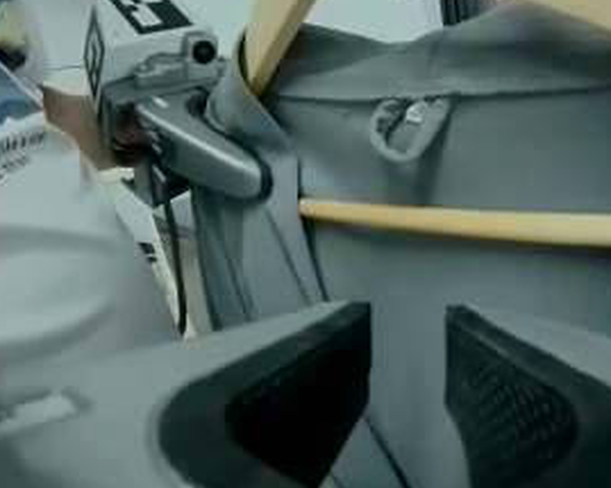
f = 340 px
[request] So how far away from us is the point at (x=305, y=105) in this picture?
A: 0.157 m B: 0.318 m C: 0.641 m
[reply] A
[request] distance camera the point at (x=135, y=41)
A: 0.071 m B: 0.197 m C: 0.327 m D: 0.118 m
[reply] B
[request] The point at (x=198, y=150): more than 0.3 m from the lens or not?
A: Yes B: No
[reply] B
